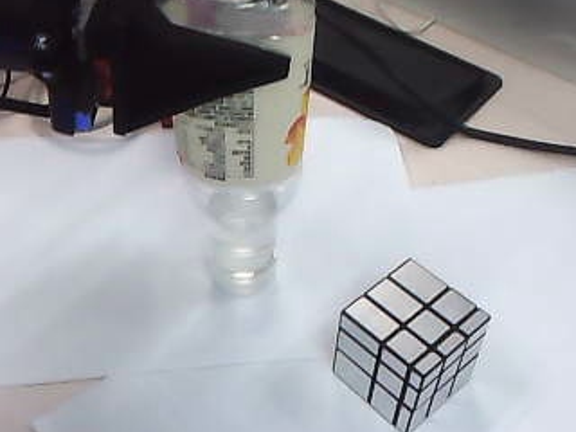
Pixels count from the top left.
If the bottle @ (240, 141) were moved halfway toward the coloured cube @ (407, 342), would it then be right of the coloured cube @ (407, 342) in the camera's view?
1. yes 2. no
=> 2
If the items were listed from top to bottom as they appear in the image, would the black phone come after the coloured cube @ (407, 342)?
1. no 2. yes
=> 1
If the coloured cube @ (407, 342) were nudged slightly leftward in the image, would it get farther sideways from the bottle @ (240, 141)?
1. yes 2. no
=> 2
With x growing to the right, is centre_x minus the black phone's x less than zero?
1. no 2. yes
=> 2
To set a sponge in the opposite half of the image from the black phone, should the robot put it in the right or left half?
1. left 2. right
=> 1
